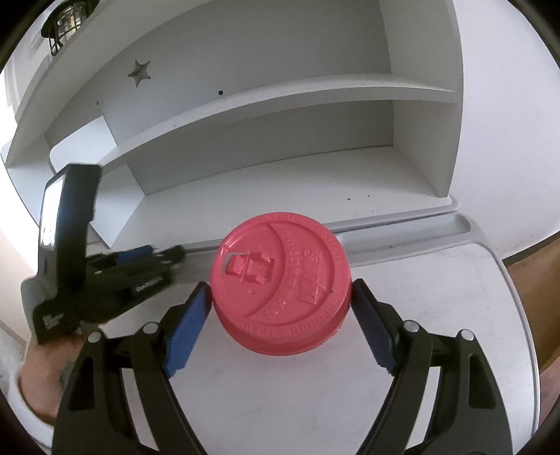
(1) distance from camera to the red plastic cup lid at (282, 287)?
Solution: 4.0 inches.
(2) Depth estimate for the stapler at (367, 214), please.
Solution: I can't answer that: there isn't a stapler in the photo.
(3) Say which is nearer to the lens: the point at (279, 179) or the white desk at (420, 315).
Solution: The white desk at (420, 315).
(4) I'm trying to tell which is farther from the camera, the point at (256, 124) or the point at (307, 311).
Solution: The point at (256, 124).
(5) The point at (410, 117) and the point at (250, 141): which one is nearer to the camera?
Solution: The point at (410, 117).
